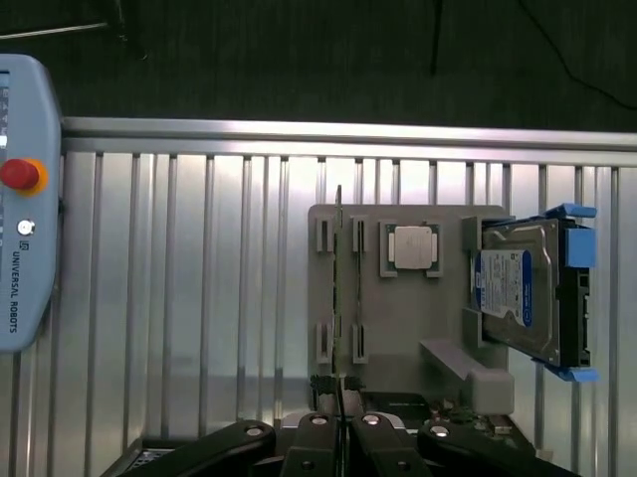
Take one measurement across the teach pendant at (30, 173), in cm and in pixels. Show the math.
Real size ≈ 28.7 cm
Edges: (30, 58), (30, 344)
Apparent size = 344 − 58 = 286 px
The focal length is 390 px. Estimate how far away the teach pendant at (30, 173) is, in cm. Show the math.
Depth = focal length × real size / apparent size = 390 × 28.7 / 286 = 39.1 cm
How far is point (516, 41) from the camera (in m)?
1.303
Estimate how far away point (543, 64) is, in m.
1.303
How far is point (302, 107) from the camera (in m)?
1.267
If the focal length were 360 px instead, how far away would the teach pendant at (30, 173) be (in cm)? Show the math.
Depth = focal length × real size / apparent size = 360 × 28.7 / 286 = 36.1 cm
